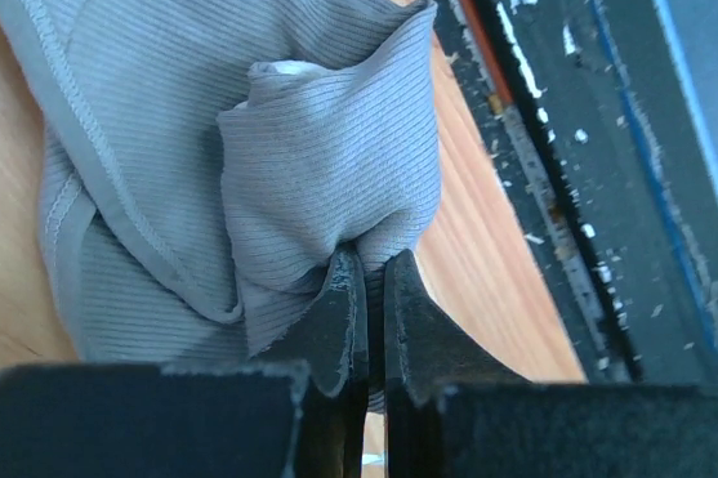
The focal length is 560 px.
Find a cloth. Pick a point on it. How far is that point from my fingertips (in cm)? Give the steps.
Where the fingertips would meet: at (377, 260), depth ~ 14.9 cm
Cloth: at (226, 70), depth ~ 13.7 cm
Ahead = object depth - fingertip depth = 13.7 - 14.9 = -1.2 cm
Right of the fingertips ~ -3.7 cm
Down from the fingertips ~ -4.8 cm
Straight-line distance = sqrt(ahead**2 + right**2 + down**2) = sqrt((-1.2)**2 + (-3.7)**2 + (-4.8)**2) = 6.2 cm
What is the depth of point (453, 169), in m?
0.204
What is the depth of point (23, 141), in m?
0.125
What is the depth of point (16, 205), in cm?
12.4
